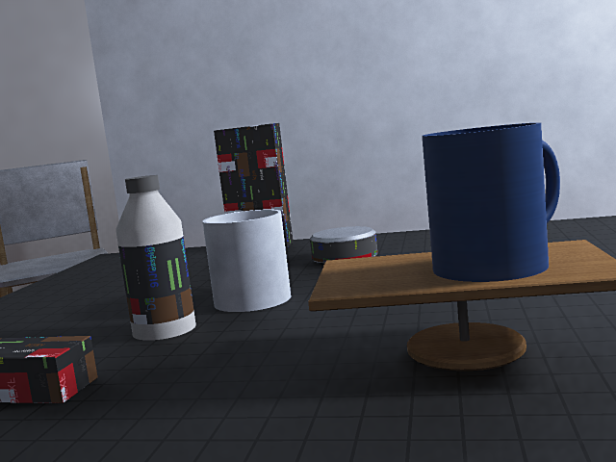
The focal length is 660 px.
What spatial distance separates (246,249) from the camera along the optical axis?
64.3 centimetres

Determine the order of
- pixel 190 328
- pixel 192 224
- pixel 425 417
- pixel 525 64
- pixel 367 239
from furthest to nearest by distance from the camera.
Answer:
pixel 192 224, pixel 525 64, pixel 367 239, pixel 190 328, pixel 425 417

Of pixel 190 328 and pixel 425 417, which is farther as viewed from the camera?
pixel 190 328

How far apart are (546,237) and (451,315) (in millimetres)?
150

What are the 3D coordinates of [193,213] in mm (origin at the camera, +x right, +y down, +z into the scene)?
(-205, -32, 1169)

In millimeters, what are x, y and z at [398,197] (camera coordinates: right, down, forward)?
(151, -55, 1095)

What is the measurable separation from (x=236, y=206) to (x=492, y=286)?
1.966 feet

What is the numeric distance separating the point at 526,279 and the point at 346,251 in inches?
15.38

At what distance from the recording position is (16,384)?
0.471m

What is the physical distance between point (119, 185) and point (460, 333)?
0.852 m

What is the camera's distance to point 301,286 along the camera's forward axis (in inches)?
28.73

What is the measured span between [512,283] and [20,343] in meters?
0.367

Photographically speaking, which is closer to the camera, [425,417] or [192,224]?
[425,417]

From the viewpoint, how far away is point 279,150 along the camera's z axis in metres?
0.963

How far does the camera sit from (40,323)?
2.267ft

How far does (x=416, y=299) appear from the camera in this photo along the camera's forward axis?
1.389 ft

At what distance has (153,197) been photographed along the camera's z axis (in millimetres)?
590

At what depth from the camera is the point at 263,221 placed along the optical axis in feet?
2.119

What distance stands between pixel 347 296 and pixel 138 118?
83.3cm

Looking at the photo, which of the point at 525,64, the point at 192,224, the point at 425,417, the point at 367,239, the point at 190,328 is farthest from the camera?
the point at 192,224

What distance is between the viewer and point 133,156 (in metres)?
1.171

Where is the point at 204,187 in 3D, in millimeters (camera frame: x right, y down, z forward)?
(-183, -78, 1156)
